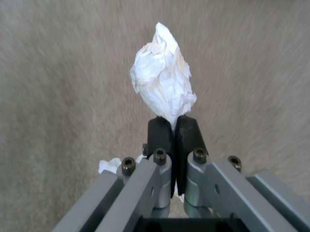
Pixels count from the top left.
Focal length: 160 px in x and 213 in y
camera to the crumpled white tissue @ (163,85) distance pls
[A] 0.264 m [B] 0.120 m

[B] 0.120 m

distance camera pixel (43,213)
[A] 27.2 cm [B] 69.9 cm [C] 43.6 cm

[A] 27.2 cm

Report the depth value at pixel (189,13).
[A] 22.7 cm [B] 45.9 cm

[A] 22.7 cm

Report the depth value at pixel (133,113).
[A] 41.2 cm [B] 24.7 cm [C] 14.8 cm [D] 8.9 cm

[B] 24.7 cm

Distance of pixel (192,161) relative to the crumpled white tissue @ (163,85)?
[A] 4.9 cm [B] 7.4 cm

[A] 4.9 cm

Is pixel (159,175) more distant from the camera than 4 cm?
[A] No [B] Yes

[B] Yes

